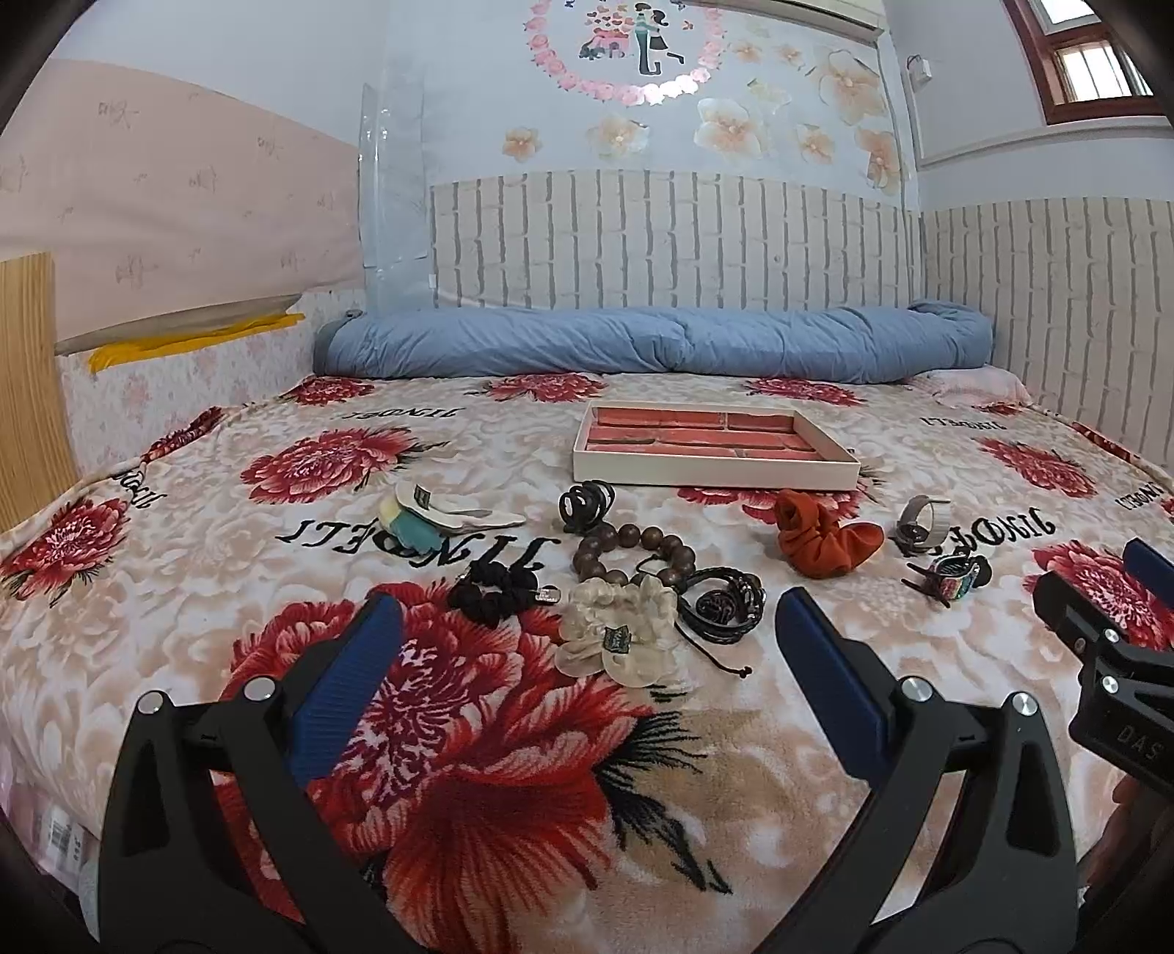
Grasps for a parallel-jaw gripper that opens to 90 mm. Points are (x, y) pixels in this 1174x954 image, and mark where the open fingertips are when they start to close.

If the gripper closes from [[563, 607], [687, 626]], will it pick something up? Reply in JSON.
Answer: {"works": true}

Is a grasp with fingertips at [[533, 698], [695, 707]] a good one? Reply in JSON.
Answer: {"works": false, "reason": "misses"}

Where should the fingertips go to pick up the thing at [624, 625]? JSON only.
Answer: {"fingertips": [[550, 617], [688, 649]]}

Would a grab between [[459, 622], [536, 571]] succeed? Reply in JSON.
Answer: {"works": true}

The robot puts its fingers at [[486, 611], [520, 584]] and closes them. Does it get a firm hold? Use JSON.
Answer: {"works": false, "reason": "too_narrow"}

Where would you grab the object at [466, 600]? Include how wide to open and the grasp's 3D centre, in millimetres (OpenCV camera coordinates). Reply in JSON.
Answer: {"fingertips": [[458, 623], [536, 570]], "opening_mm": 78, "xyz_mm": [-58, 87, 295]}

